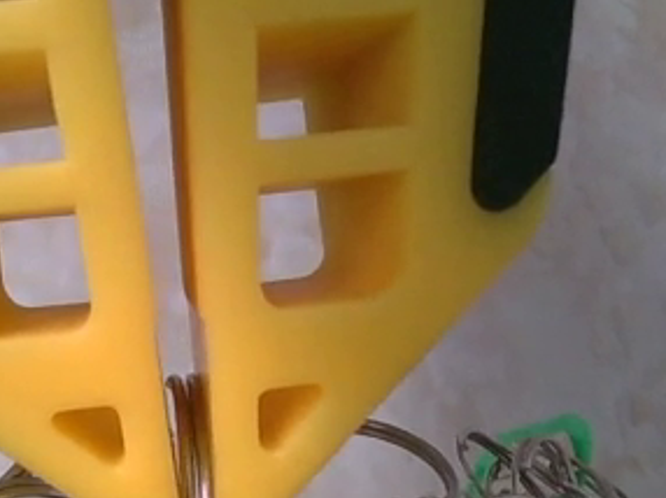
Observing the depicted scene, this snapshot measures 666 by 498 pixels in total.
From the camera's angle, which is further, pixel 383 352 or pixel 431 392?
pixel 431 392

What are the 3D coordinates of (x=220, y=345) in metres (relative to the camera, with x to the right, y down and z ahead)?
(-0.009, 0.008, 0.071)

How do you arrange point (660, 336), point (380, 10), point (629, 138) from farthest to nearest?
point (629, 138) → point (660, 336) → point (380, 10)

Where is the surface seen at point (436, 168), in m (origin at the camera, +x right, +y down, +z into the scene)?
(0.007, -0.006, 0.070)

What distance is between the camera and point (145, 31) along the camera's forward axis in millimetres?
394

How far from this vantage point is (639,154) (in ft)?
1.444

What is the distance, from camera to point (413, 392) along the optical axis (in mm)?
362

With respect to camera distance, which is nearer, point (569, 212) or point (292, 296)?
point (292, 296)

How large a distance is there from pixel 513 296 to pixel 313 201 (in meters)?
0.091

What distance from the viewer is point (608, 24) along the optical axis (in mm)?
469

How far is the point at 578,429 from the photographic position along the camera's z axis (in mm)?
375

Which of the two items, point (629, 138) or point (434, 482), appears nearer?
point (434, 482)

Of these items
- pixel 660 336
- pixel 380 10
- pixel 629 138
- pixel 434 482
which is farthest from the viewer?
pixel 629 138

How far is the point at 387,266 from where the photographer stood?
0.076 m

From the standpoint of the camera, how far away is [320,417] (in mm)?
76

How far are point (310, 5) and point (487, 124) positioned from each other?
0.016m

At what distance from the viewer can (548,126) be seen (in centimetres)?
7.1

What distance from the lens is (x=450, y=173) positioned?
7.1 centimetres

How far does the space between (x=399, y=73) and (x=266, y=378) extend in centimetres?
2.6

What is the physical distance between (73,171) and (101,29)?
1.0cm

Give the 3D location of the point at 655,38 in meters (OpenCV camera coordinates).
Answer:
(0.155, -0.103, 0.473)

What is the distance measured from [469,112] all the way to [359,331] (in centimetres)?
1.9
